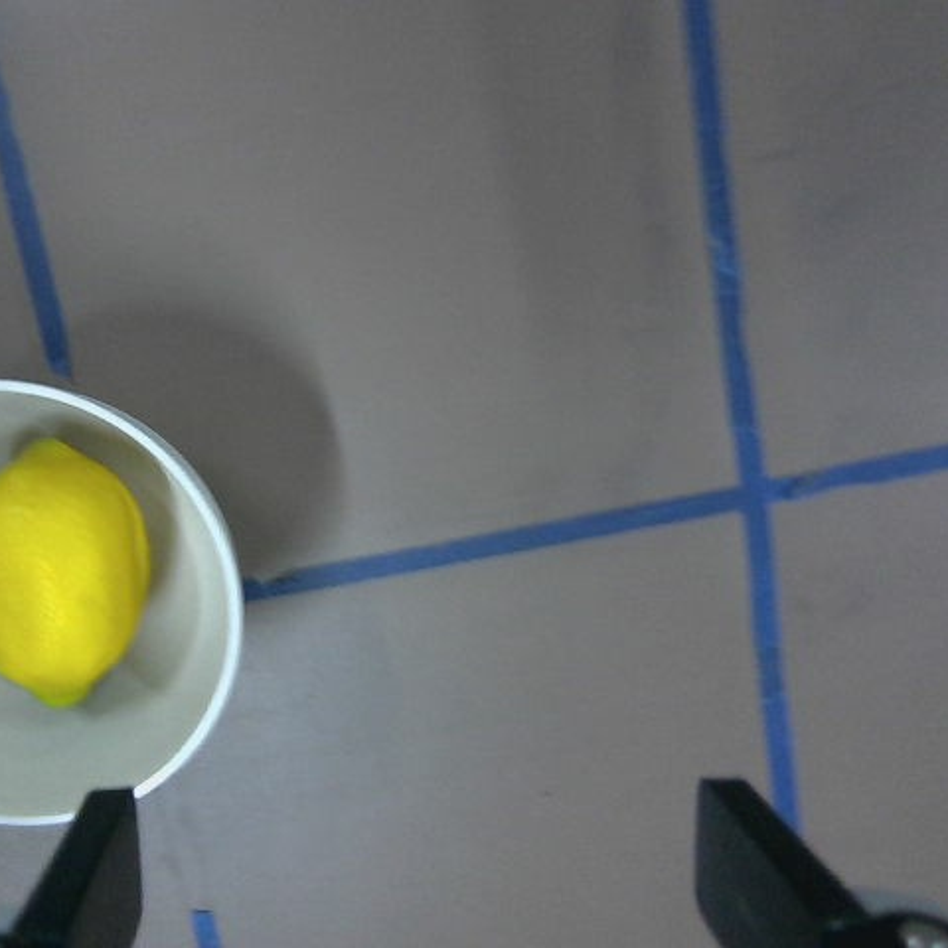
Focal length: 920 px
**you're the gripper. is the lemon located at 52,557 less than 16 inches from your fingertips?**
Yes.

